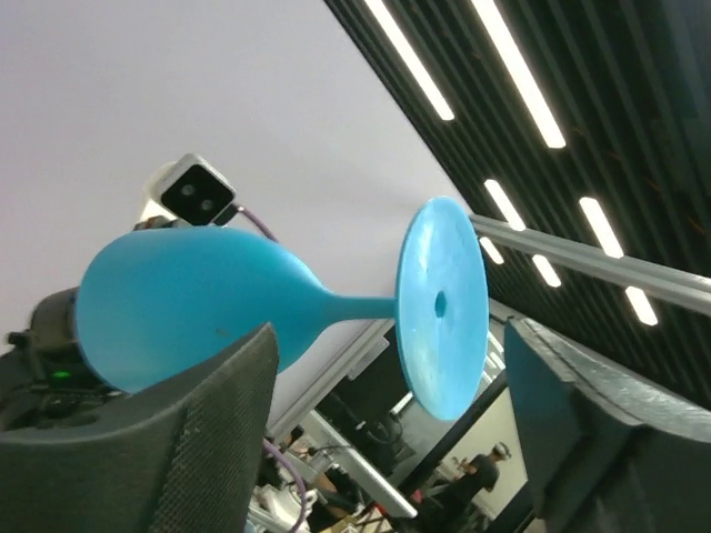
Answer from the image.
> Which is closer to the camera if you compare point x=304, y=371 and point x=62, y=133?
point x=62, y=133
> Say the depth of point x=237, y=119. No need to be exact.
I'd estimate 750 mm.
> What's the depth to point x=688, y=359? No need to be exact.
Roughly 2846 mm.
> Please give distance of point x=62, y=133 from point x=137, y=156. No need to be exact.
They're about 93 mm apart.
